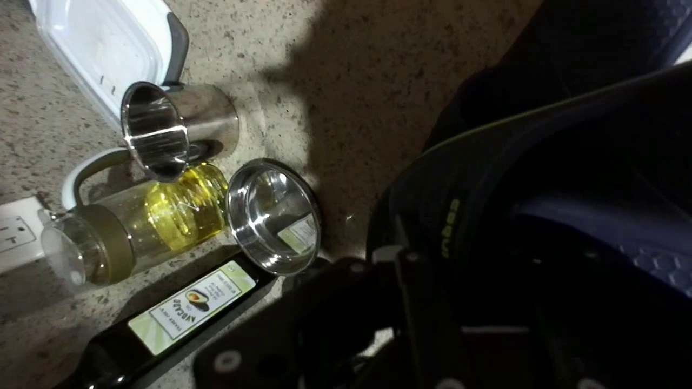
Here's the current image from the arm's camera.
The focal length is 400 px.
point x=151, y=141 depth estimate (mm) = 443
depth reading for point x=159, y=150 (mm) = 444
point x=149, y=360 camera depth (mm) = 351
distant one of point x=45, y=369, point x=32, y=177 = point x=32, y=177
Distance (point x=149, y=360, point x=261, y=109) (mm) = 269
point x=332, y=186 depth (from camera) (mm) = 423
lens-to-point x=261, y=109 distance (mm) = 438
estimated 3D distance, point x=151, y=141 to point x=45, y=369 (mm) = 240
